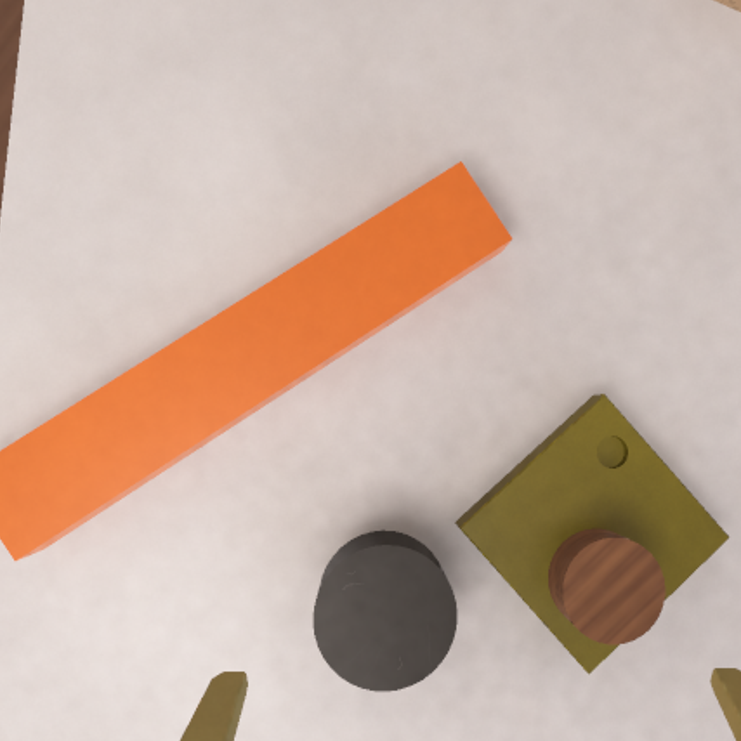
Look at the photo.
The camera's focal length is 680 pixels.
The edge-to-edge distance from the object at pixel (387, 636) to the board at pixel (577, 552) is 0.012 metres.
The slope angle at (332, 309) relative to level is 0°.
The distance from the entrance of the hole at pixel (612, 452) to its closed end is 0.003 metres.
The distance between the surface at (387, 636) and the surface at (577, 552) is 0.059 metres.
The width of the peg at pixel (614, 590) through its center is 0.030 metres.
